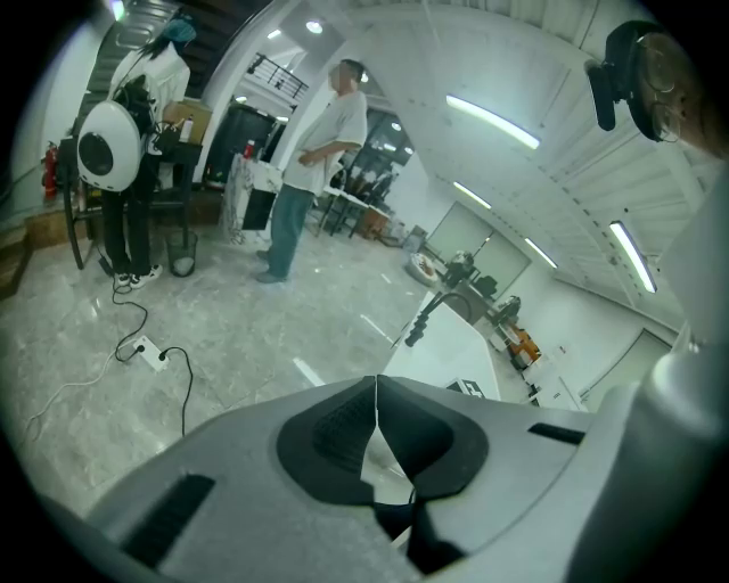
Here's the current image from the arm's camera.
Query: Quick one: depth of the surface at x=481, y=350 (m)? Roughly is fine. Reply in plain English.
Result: The surface at x=481, y=350 is at a depth of 1.23 metres.
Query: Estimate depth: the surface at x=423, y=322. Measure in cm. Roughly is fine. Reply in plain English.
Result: In this image, the depth of the surface at x=423, y=322 is roughly 85 centimetres.
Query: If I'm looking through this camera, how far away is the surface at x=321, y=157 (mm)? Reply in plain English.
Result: Along the camera's viewing axis, the surface at x=321, y=157 is 916 millimetres out.
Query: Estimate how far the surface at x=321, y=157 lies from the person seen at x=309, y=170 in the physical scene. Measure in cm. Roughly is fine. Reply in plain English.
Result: The vector from the person seen at x=309, y=170 to the surface at x=321, y=157 has a length of 12 centimetres.
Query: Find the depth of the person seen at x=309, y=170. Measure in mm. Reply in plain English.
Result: Looking through the camera, the person seen at x=309, y=170 is about 963 millimetres away.
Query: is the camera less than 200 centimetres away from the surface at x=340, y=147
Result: yes
